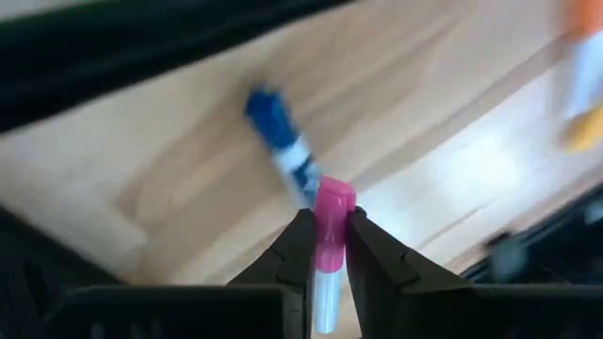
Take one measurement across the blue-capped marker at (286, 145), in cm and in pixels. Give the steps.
True size ≈ 1.6 cm
Edges: (271, 155), (302, 137)
Apparent size = √((302 - 271)² + (155 - 137)²) = 36 px
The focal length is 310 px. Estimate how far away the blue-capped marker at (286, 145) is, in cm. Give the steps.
Distance = focal length × true size / apparent size = 310 × 1.6 / 36 = 13.8 cm
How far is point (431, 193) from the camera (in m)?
0.195
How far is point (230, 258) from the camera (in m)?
0.181
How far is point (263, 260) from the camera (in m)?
0.068
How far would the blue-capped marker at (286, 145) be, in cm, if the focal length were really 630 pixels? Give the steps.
Distance = focal length × true size / apparent size = 630 × 1.6 / 36 = 28.0 cm
